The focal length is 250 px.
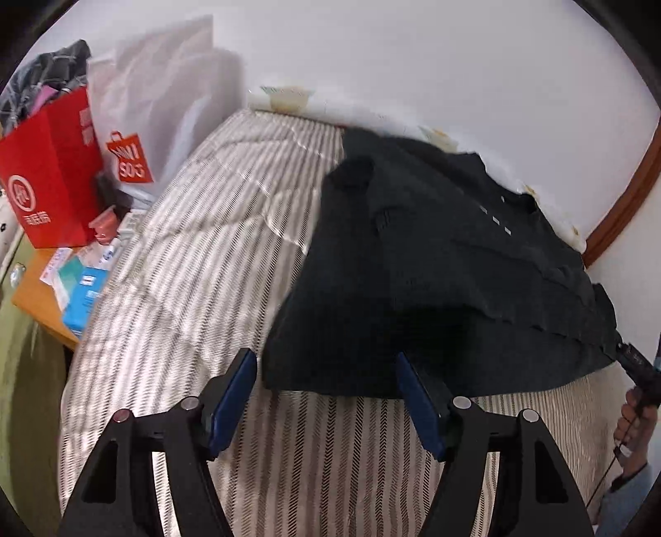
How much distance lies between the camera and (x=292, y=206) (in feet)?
0.674

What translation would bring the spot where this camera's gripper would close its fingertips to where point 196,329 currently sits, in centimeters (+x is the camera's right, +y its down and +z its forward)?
(-7.4, -1.0, 0.1)

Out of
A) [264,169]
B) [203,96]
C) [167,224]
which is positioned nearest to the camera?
[167,224]

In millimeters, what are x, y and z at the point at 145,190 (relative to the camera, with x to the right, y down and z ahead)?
(-293, -154, 314)

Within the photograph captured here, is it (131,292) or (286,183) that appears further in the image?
(286,183)

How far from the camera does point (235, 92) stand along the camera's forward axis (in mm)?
312

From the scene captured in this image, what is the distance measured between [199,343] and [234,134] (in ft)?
0.842

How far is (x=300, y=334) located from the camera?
13.6 cm

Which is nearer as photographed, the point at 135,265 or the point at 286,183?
the point at 135,265

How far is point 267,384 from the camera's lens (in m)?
0.124

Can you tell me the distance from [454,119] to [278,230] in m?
0.378

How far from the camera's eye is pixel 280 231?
18.6cm

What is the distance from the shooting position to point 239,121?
0.933 ft

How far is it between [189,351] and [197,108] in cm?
35.2

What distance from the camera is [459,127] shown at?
0.334 metres

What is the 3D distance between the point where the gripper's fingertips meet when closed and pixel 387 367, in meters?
0.037

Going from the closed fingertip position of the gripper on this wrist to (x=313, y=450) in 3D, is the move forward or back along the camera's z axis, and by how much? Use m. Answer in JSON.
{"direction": "back", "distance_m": 0.020}

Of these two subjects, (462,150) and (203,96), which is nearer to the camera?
(203,96)

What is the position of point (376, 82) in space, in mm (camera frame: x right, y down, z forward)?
(78, -318, 297)

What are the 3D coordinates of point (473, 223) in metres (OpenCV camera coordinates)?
(0.159, -0.067, 0.236)

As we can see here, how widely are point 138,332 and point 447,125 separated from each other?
1.608 feet

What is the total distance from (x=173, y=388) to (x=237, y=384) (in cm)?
5.3

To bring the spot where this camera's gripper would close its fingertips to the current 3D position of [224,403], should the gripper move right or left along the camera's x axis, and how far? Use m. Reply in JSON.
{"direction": "left", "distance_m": 0.034}

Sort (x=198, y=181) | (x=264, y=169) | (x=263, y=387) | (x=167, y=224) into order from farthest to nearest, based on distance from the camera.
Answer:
(x=264, y=169), (x=198, y=181), (x=167, y=224), (x=263, y=387)

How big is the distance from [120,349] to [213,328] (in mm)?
62

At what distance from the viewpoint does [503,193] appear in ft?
1.144

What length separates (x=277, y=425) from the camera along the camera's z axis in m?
0.114
